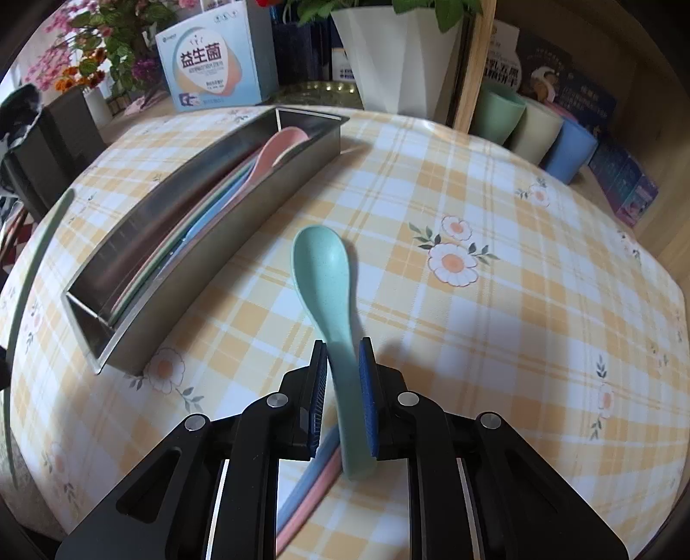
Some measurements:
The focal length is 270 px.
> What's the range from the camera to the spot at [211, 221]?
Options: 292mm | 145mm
145mm
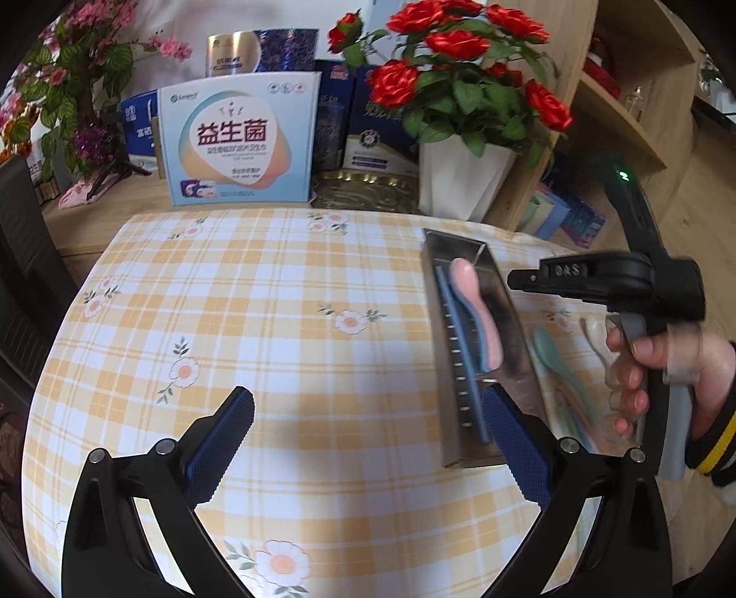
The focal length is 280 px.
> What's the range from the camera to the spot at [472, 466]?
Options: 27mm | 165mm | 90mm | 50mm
165mm
